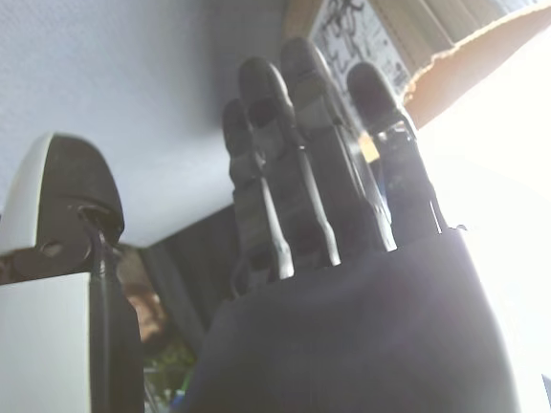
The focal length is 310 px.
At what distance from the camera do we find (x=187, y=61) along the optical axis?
278 mm

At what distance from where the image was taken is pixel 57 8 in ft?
0.615

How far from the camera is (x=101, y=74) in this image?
0.811 feet

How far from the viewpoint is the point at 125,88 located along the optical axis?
273 millimetres

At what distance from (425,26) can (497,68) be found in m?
0.195

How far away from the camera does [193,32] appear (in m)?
0.250

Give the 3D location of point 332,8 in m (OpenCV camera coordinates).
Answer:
(0.039, -0.134, 0.216)

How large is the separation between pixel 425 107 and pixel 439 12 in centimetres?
26.8

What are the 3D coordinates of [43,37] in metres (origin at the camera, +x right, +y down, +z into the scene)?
(-0.138, -0.100, 0.200)

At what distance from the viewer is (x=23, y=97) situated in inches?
9.21

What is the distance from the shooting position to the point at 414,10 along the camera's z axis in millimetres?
170

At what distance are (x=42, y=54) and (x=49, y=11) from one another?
0.032 m

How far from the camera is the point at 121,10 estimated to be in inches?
8.13

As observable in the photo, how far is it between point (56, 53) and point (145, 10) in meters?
0.062

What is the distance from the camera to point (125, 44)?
0.232 m

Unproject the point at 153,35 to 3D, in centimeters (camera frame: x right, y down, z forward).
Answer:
(-8.6, -12.1, 23.7)
